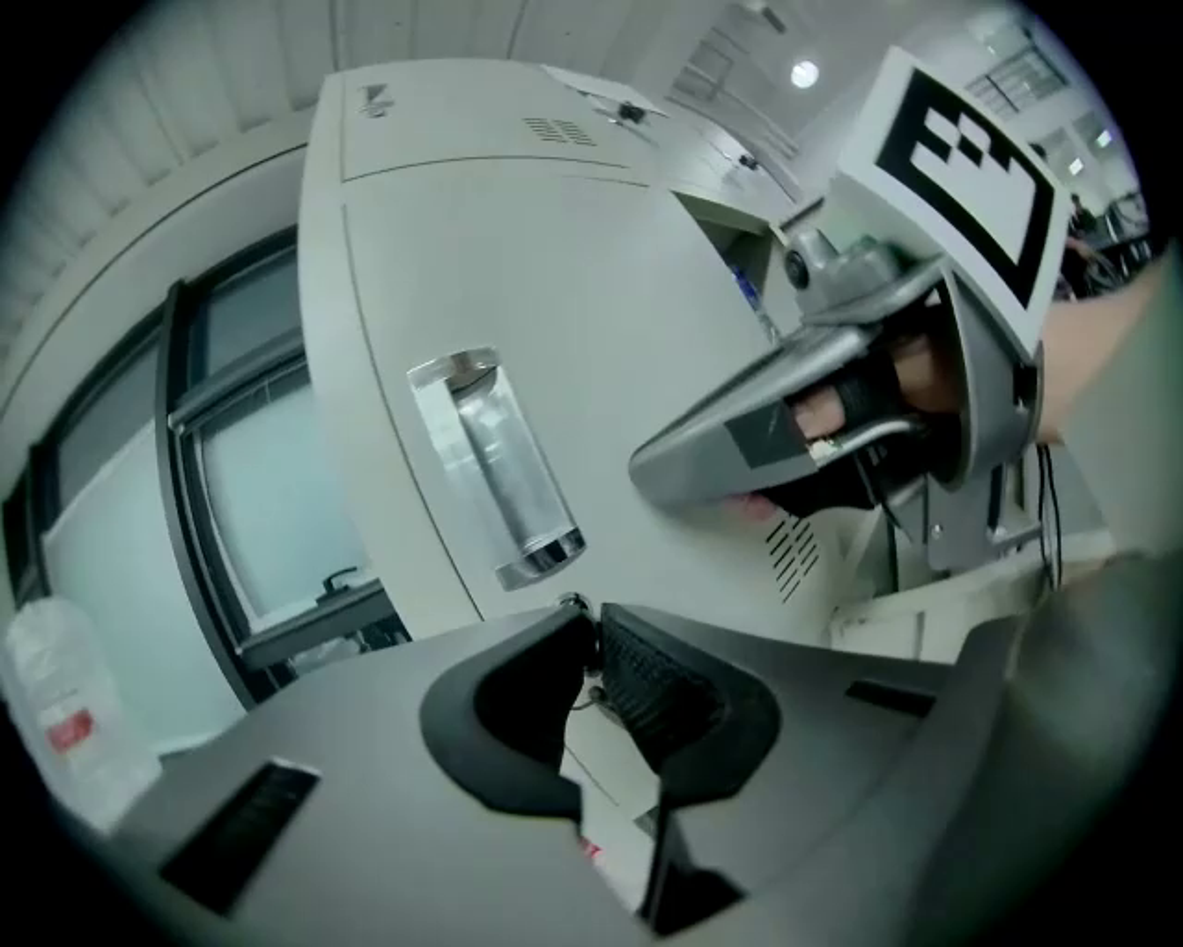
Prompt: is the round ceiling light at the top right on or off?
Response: on

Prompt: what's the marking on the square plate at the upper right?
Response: It's a black and white fiducial-style marker with a thick black border and a blocky checker pattern inside.

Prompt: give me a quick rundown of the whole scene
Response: Fisheye view of a large off-white cabinet or machine with vent slots and a shiny recessed fitting on its front. A hand is holding a second grey gripper device on the right, and the camera's own grey gripper with black pads is at the bottom. Dark-framed windows are on the left, with an indoor workspace in the background on the right.

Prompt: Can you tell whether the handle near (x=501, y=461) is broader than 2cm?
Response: Yes.

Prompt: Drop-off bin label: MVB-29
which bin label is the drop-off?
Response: MVB-29

